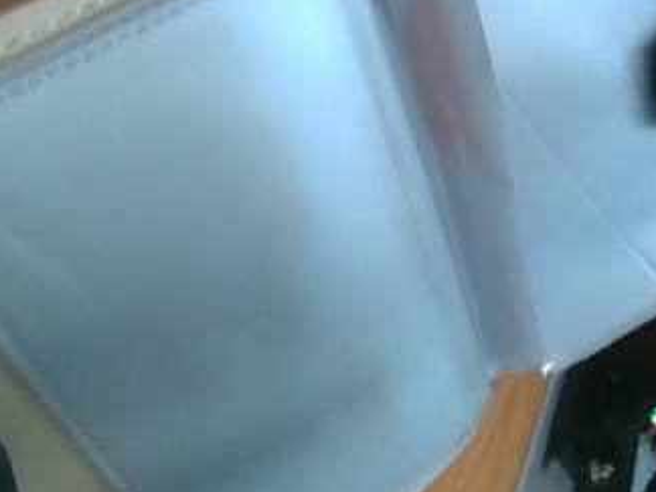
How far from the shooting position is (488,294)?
144 mm

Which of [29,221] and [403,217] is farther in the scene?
[403,217]

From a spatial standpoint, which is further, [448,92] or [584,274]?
[584,274]

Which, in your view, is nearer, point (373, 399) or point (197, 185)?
point (197, 185)

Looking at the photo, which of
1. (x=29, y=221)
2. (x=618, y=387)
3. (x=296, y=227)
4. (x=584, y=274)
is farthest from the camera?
(x=618, y=387)

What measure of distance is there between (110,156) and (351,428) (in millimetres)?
61

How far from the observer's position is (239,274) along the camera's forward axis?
0.114m

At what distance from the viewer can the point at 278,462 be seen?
125 mm

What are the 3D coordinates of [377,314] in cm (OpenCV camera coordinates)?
(0.8, 1.1, 13.1)

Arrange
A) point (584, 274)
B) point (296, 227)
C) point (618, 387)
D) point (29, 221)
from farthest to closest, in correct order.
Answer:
1. point (618, 387)
2. point (584, 274)
3. point (296, 227)
4. point (29, 221)

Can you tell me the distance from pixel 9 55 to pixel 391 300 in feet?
0.230

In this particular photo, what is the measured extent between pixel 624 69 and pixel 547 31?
0.055 feet

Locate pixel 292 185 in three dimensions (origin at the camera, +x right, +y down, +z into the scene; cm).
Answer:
(-0.5, -0.9, 11.5)

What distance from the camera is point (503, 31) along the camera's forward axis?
0.112 m

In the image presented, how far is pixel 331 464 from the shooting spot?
5.19 inches

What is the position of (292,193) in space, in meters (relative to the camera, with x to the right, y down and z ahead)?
(-0.005, -0.008, 0.116)

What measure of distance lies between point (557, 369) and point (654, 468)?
16.06 inches

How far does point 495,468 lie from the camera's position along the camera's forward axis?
1.285ft

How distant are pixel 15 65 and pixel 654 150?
0.325 feet

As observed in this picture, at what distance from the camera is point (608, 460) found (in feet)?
1.466

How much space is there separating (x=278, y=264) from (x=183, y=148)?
23 millimetres

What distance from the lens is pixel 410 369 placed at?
140 millimetres

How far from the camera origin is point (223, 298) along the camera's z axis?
4.47 inches
